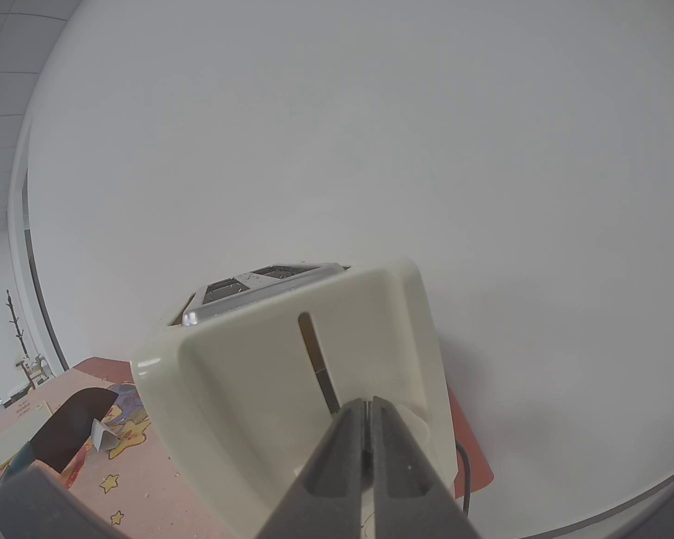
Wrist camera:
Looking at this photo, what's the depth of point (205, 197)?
It's about 12.9in away.

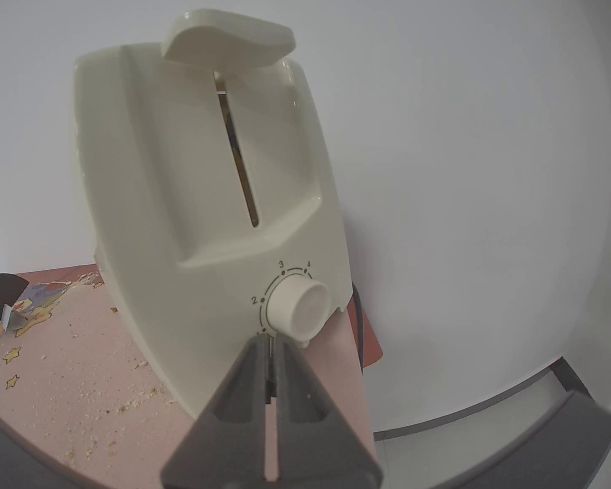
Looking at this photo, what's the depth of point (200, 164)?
It's about 2.8in away.

